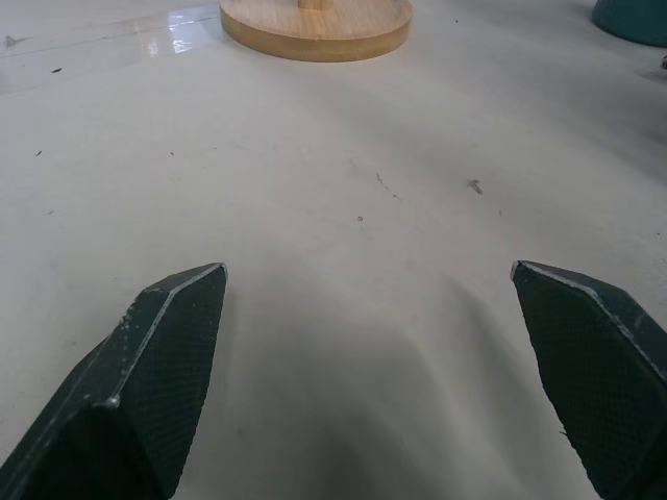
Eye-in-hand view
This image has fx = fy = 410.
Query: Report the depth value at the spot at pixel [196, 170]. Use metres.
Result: 0.16 m
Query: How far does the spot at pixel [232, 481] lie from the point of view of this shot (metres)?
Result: 0.09 m
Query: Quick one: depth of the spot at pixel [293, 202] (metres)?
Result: 0.15 m
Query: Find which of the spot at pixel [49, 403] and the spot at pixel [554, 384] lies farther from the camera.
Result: The spot at pixel [554, 384]
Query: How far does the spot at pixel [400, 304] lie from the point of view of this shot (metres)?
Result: 0.12 m
